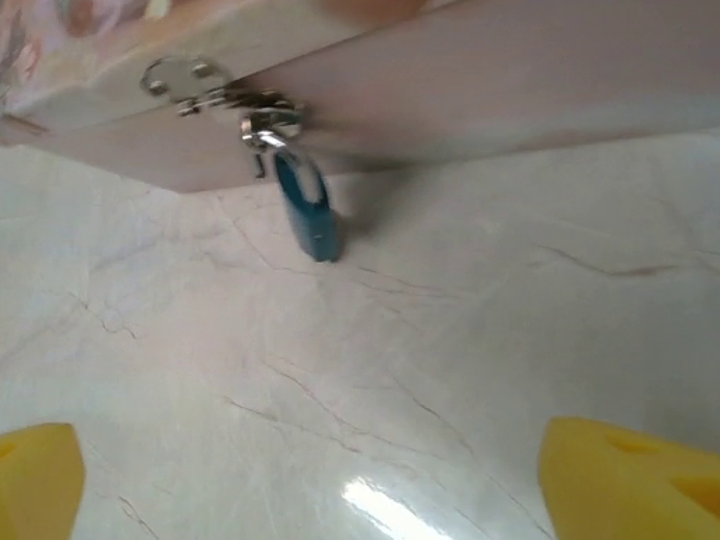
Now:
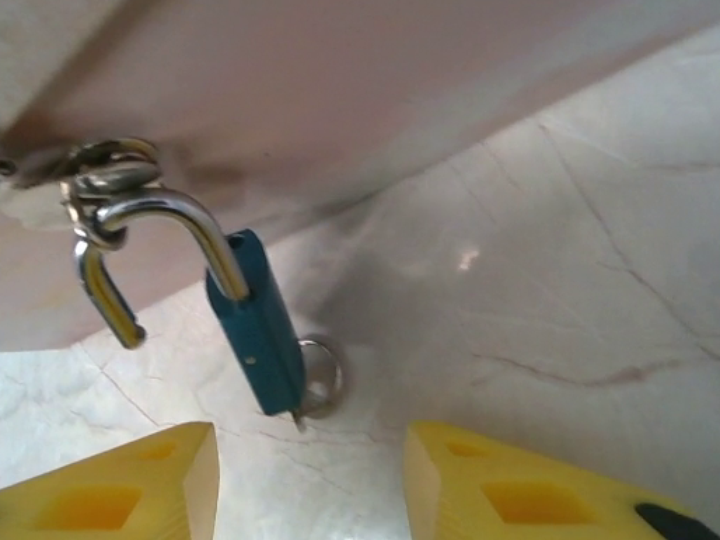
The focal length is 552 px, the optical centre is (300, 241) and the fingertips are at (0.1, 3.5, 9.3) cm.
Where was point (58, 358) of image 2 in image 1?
[197, 210]
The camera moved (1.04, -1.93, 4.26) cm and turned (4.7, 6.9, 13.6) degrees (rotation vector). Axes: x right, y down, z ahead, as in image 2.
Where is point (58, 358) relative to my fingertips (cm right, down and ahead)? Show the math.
Same point in image 1: (197, 210)
Lens distortion: small
Without the rotation = (197, 210) rotated by (-4.7, -6.9, -13.6) degrees = (128, 289)
Disparity in x = 128 - 58 = 70 px
Pixels from centre = 128 - 300 = -172 px
Depth = (focal length * move right - pixels from centre * move ahead) / disparity = (552 * 1.04 - (-172) * 4.26) / 70 = (574.08 - (-732.72)) / 70 = 1306.8 / 70 = 18.7 cm
Right of the camera = (x - centre x) * depth / focal length = (58 - 300) * 18.7 / 552 = -8.2 cm
Down from the camera = (y - centre y) * depth / focal length = (358 - 241) * 18.7 / 552 = 4.0 cm
Offset = (right, down, depth) - fingertips = (-8.2, 4.0, 18.7) - (0.1, 3.5, 9.3) = (-8.3, 0.5, 9.4) cm
If I closed now, would that point be between the fingertips? no
